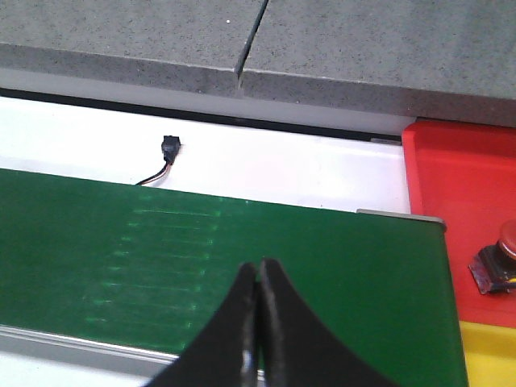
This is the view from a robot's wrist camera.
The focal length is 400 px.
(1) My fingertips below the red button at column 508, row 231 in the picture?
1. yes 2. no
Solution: 1. yes
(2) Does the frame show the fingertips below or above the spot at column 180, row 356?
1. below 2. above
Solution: 2. above
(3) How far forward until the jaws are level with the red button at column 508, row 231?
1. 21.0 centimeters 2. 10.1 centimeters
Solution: 1. 21.0 centimeters
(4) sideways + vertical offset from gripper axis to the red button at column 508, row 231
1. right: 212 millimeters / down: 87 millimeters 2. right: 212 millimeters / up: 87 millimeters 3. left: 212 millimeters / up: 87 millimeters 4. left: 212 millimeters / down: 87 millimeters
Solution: 1. right: 212 millimeters / down: 87 millimeters
